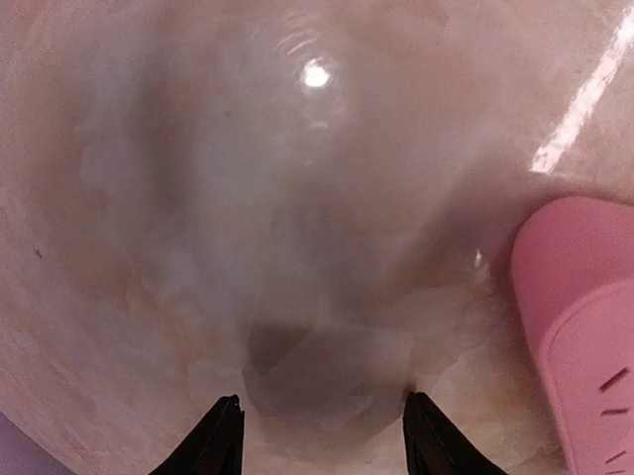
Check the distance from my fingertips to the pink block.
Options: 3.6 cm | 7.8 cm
7.8 cm
